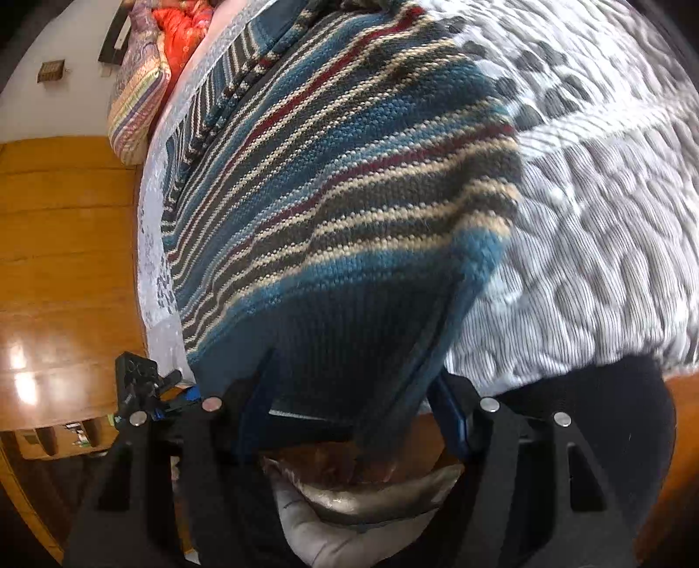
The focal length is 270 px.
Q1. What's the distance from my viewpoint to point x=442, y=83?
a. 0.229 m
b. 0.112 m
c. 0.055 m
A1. b. 0.112 m

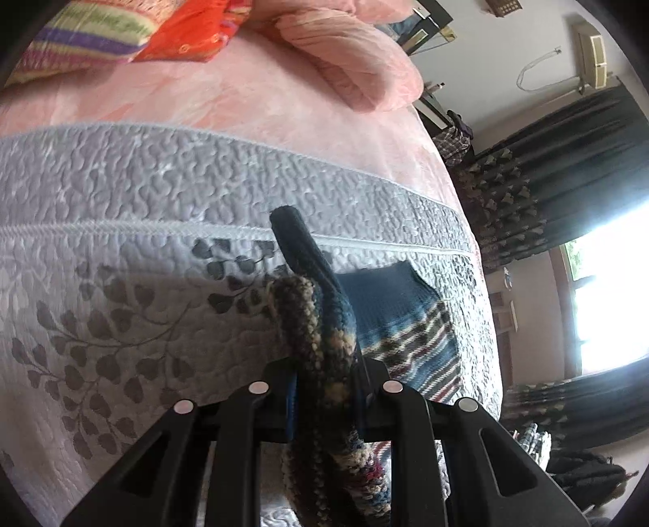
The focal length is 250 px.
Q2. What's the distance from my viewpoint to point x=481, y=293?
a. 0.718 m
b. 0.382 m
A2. a. 0.718 m

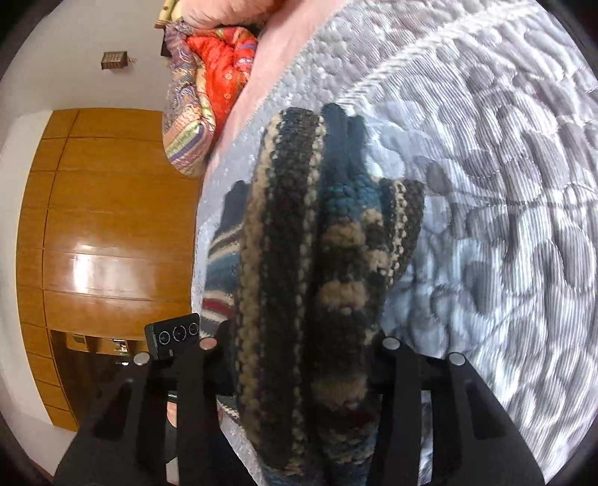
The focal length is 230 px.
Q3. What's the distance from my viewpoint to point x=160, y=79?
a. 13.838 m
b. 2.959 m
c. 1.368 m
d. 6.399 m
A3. c. 1.368 m

